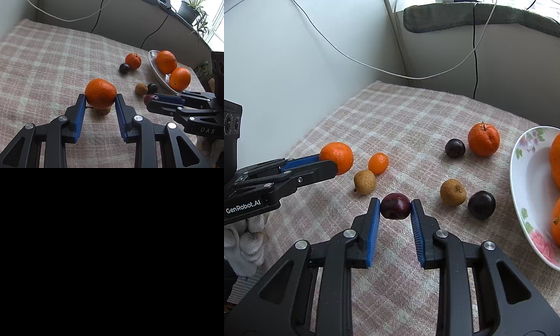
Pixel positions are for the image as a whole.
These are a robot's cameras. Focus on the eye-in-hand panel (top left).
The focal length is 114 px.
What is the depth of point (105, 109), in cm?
15.7
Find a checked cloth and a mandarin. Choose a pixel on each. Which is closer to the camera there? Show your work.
Checked cloth: pixel (29, 65), depth ≈ 17.7 cm
Mandarin: pixel (100, 93), depth ≈ 11.5 cm
Compare the depths: 11.5 < 17.7
Answer: mandarin
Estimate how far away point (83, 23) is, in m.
0.43
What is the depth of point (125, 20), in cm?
43.9
